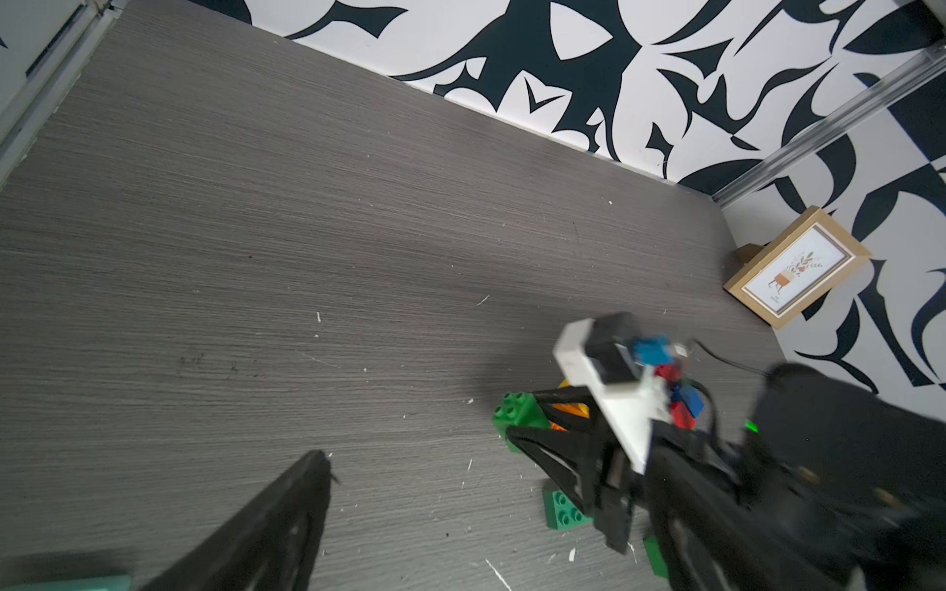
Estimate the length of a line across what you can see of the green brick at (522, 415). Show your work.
Actual size ≈ 4.1 cm
Opposite edges: (498, 432), (538, 405)
Apparent size = √((538 − 498)² + (432 − 405)²) = 48 px
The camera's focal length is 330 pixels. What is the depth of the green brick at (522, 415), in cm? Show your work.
Depth = focal length × actual size / apparent size = 330 × 4.1 / 48 = 28.2 cm
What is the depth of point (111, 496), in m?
0.228
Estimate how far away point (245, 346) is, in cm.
29.6
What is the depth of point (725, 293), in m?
0.665
